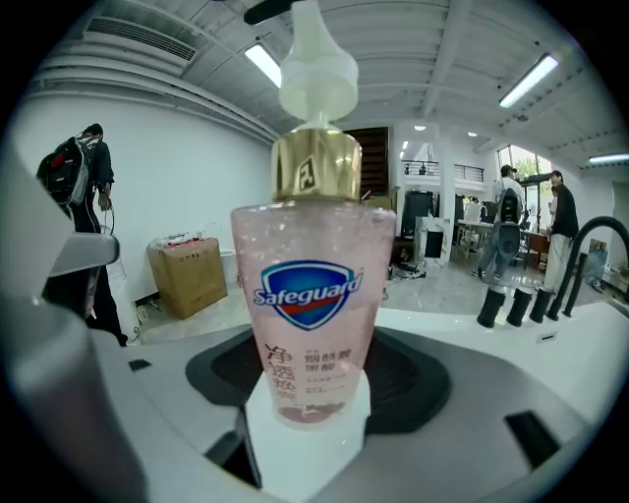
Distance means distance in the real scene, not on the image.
I'd like to know the distance between the point at (380,147) and the point at (349,117). No need to be exact. 1.1 metres
I'd like to know the distance between the point at (212,243) and the point at (366,158). No need to be exact. 3.6 metres
I'd like to know the distance between the point at (195,244) and the point at (221,146). No need to be exact. 1.8 metres
Tell me whether the point at (349,117) is closer to the camera than the point at (380,147). Write 1 for yes and 0 for no. 1
